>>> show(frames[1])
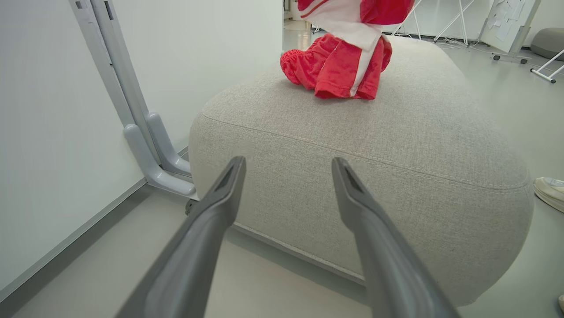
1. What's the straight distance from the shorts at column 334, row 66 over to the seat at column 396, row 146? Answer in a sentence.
It's about 0.151 m.
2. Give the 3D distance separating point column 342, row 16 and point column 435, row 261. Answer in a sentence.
My estimate is 0.356 m.
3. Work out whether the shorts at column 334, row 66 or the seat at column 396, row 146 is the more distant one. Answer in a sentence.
The shorts are deeper.
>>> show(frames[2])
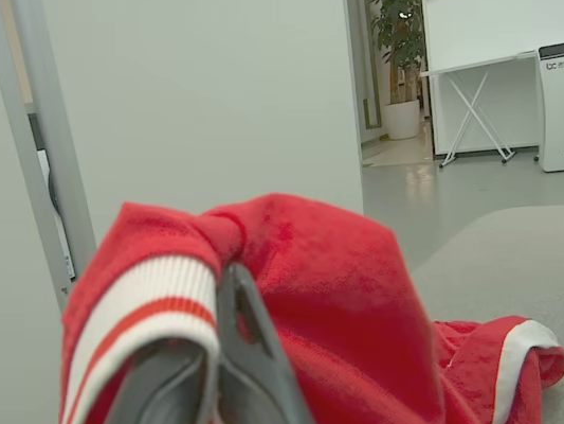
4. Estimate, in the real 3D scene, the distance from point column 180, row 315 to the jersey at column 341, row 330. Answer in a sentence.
My estimate is 0.041 m.
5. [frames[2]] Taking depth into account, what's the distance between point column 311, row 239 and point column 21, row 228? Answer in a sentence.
I'd say 0.617 m.
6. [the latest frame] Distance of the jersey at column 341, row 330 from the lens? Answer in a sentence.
It's about 0.104 m away.
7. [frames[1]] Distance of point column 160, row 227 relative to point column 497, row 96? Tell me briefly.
Looks like 2.249 m.
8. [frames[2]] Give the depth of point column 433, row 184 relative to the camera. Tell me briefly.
Estimated at 3.472 m.
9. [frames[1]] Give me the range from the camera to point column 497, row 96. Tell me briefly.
1.545 m or so.
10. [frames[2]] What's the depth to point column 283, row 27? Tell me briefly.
1.175 m from the camera.
